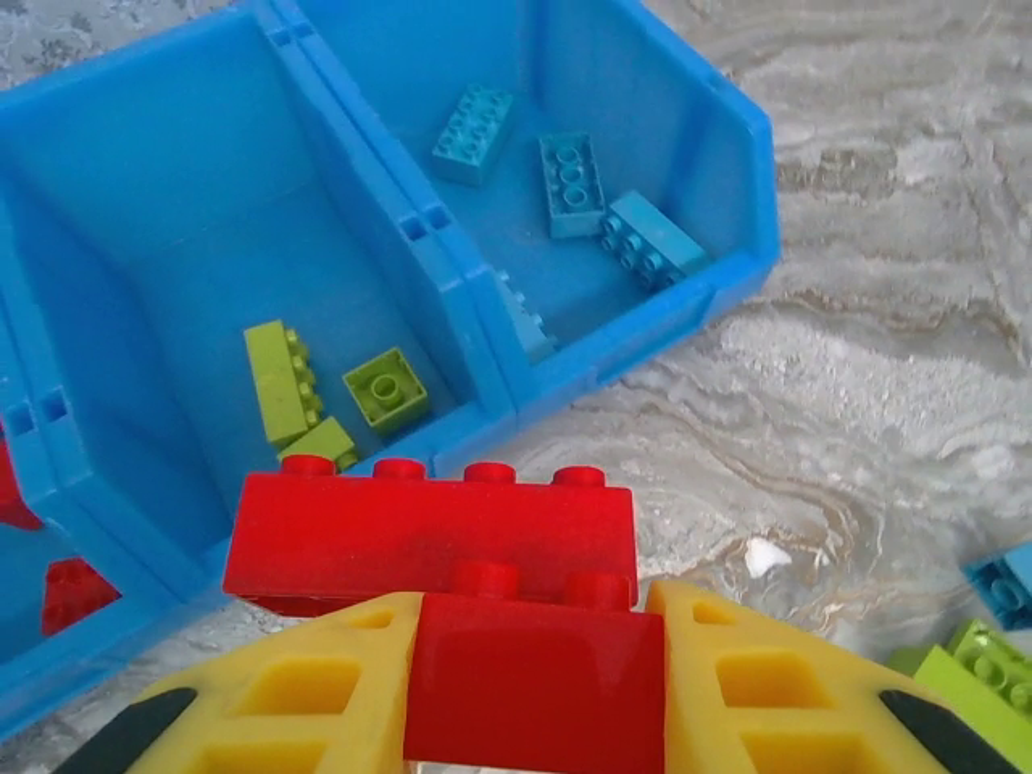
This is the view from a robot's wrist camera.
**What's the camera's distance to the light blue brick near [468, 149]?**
Estimated at 15.1 inches.

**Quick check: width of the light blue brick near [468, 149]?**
I'd put it at 1.4 inches.

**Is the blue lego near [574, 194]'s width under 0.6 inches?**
No.

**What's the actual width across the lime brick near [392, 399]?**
Maybe 1.3 inches.

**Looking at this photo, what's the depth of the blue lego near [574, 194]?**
14.5 inches from the camera.

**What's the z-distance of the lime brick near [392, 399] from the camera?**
Looks like 12.3 inches.

